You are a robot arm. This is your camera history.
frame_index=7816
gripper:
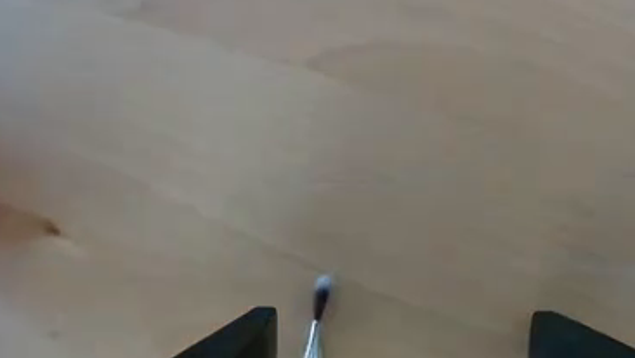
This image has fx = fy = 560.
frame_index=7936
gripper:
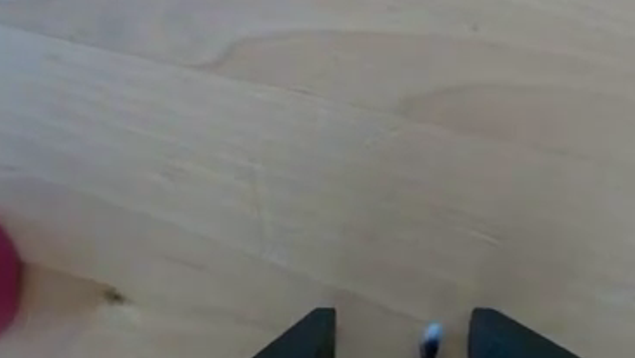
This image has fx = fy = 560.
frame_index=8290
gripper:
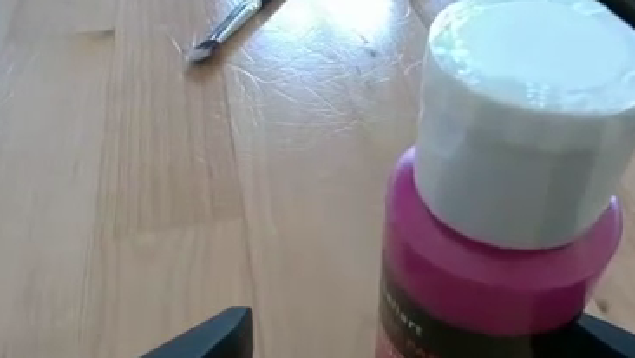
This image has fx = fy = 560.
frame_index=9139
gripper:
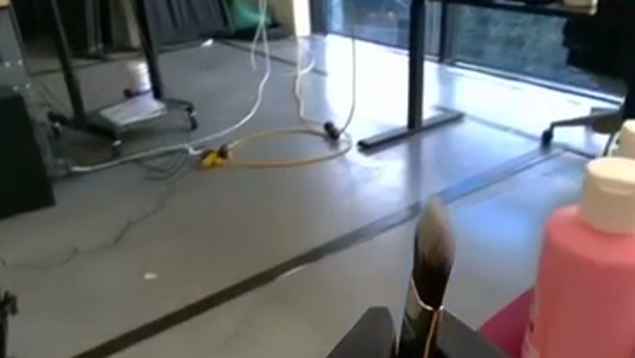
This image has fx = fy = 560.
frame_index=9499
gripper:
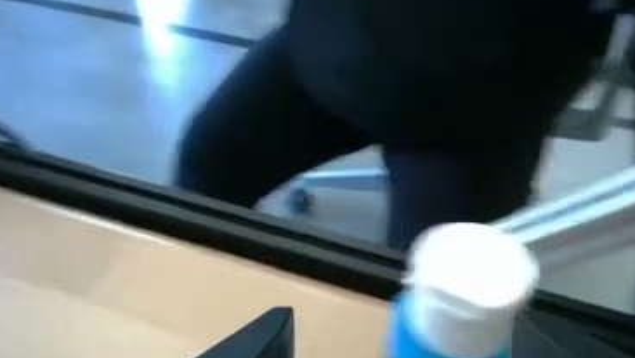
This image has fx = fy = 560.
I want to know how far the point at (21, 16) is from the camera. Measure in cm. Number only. 245.5
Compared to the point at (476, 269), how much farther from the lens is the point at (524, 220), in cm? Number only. 9.6
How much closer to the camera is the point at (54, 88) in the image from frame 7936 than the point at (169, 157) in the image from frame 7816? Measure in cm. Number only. 2.2
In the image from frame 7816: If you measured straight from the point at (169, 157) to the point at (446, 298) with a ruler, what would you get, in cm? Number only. 6.4
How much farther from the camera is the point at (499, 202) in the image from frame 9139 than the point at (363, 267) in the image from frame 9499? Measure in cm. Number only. 208.0
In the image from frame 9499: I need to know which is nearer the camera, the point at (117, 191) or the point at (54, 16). point at (117, 191)
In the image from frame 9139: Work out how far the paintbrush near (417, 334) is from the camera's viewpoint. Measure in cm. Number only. 8.7
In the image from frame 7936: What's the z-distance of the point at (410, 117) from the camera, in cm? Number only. 9.0
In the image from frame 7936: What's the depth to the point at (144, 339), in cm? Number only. 9.8
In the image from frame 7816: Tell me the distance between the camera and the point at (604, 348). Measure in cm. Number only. 8.1
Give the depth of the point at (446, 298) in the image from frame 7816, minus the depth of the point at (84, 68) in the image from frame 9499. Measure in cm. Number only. -201.6
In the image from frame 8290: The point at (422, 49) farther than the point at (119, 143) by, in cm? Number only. 4.5
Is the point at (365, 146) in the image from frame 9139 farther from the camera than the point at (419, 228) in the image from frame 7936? Yes
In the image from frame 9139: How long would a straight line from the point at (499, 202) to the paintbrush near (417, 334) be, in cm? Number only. 237.4
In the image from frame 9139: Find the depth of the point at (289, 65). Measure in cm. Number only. 444.6
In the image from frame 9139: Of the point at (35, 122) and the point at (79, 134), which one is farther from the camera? point at (79, 134)
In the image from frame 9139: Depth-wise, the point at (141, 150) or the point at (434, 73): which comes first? point at (141, 150)
